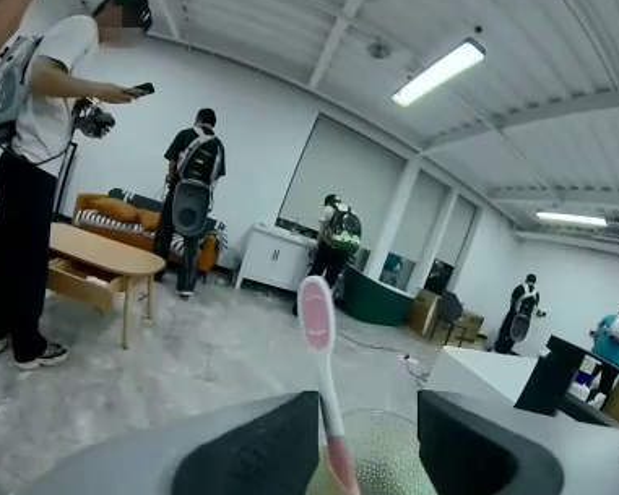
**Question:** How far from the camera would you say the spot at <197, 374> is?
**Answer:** Approximately 127 centimeters

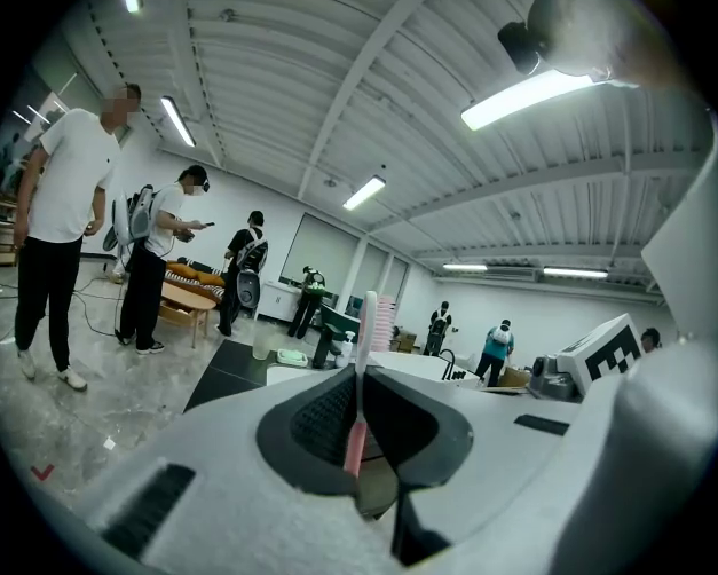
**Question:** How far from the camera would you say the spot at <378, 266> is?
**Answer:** Approximately 483 centimeters

